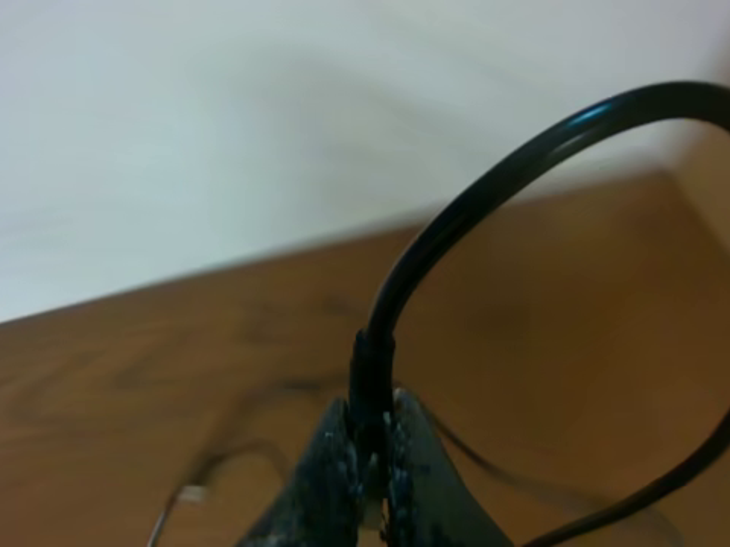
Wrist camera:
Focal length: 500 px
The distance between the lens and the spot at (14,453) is 48.3 centimeters.
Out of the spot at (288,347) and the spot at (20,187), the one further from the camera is the spot at (288,347).
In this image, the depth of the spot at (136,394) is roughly 50.9 centimeters.
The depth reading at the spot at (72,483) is 46.8 centimeters.
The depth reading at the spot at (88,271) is 51.1 centimeters.
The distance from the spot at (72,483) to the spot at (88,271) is 20.9 centimeters.
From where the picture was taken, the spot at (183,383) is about 51.4 centimeters away.
